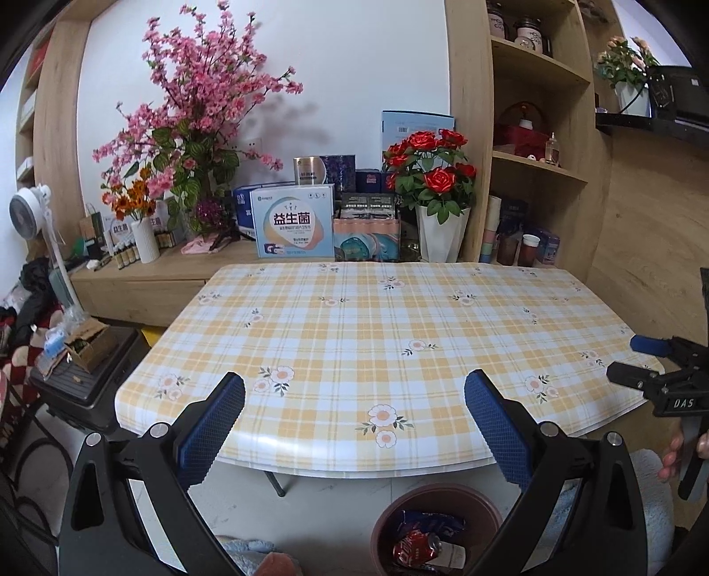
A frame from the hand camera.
nearer of the point at [446, 248] and the point at [210, 323]: point at [210, 323]
viewer distance to the point at [134, 182] (centimetres): 81.6
the point at [377, 127] camera range (centimetres): 93.3
the point at [392, 388] distance from lens (centimetres): 40.0
Distance (the point at [409, 102], the point at [377, 127]) (centimetres): 17.5
measured depth of the point at [409, 102] (centimetres): 86.8
depth reading for the point at [181, 223] (centimetres): 107.0
